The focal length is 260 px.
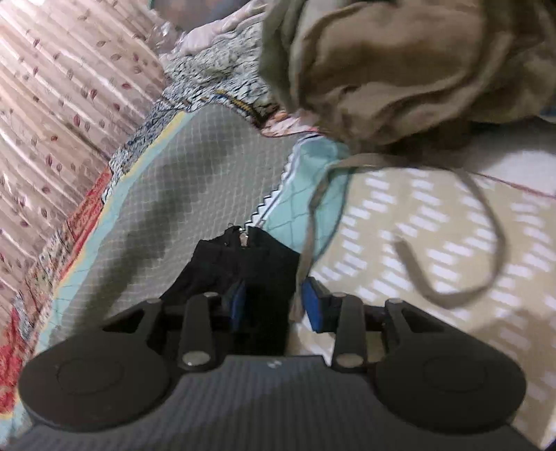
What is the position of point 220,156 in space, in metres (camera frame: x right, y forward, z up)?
(-0.058, 0.277, 0.074)

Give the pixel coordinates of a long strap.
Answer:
(501,245)

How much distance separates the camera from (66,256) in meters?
0.55

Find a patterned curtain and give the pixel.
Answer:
(52,86)

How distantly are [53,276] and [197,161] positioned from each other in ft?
2.12

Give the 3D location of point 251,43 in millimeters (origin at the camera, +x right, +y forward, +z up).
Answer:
(-33, 330, 277)

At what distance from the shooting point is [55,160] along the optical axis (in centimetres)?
68.0

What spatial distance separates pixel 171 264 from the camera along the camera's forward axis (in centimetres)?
24.8

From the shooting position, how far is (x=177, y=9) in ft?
1.93

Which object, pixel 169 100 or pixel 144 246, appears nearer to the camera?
pixel 144 246

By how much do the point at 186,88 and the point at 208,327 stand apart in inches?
24.18

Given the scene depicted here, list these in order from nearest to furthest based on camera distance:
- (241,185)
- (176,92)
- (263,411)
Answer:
(263,411)
(241,185)
(176,92)

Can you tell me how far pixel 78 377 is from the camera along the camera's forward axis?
39mm

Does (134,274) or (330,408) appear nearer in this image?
(330,408)

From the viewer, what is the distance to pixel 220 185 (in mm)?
266

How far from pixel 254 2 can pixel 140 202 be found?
0.38 metres

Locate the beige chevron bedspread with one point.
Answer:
[434, 226]

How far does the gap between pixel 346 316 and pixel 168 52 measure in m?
0.97

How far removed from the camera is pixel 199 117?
284mm

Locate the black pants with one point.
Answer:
(243, 263)

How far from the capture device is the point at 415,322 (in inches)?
2.83
